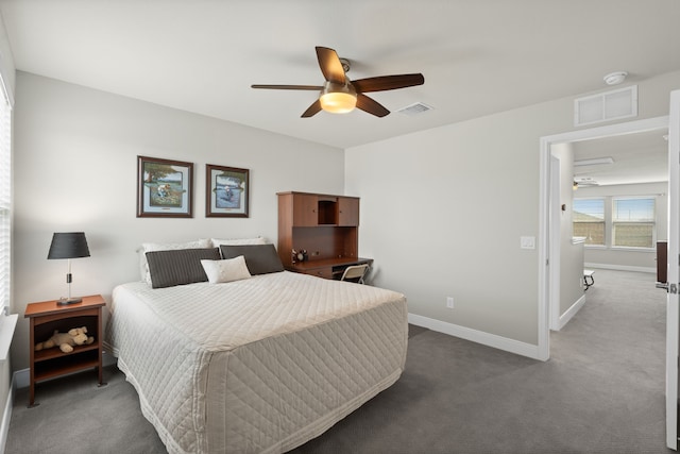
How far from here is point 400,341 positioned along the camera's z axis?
2.61 metres

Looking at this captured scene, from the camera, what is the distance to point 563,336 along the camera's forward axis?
3850 millimetres

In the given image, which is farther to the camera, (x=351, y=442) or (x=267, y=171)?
(x=267, y=171)

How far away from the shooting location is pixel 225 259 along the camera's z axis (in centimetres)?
333

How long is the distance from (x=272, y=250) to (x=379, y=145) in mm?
2243

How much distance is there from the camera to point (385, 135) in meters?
4.41

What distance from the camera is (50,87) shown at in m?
2.71

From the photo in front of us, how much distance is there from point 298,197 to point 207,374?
9.65 feet

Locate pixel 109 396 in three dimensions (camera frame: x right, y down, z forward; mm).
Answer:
(-1786, 1312, 2469)

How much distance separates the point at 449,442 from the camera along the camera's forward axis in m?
1.98

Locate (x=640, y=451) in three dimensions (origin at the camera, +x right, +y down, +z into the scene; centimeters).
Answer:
(180, 134, 191)

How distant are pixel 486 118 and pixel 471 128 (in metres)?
0.18

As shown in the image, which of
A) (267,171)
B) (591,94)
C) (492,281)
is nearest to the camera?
(591,94)

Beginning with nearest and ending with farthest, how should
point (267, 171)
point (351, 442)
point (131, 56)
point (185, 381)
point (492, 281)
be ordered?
point (185, 381) < point (351, 442) < point (131, 56) < point (492, 281) < point (267, 171)

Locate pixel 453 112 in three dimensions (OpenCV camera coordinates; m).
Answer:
(1.23, -1.24, 3.45)

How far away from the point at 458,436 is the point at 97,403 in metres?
2.59

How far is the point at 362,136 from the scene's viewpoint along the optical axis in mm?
4469

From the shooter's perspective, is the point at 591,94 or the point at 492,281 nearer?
the point at 591,94

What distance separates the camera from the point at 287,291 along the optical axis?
9.05 ft

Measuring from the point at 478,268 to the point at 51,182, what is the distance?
4271 mm

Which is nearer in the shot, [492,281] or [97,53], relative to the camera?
[97,53]

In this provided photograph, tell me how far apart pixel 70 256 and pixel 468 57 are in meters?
3.37

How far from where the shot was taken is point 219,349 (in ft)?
5.07
